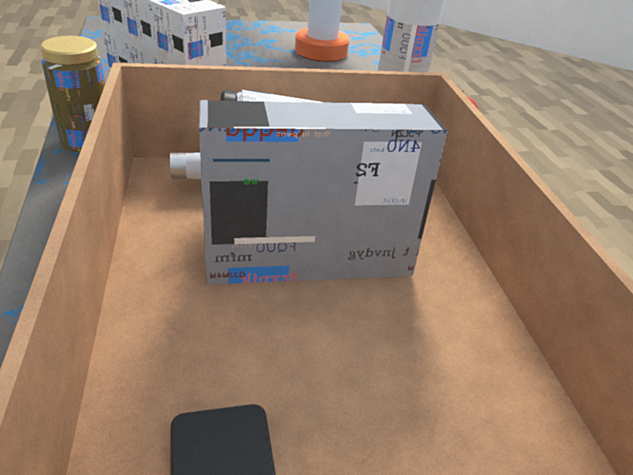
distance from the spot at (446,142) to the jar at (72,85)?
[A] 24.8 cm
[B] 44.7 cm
[B] 44.7 cm

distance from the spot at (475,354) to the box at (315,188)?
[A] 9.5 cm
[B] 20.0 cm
[B] 20.0 cm

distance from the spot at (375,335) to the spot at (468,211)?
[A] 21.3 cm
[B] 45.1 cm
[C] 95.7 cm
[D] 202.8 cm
[A] 21.3 cm

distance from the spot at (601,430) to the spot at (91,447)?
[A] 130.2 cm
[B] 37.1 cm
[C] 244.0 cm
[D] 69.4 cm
[B] 37.1 cm

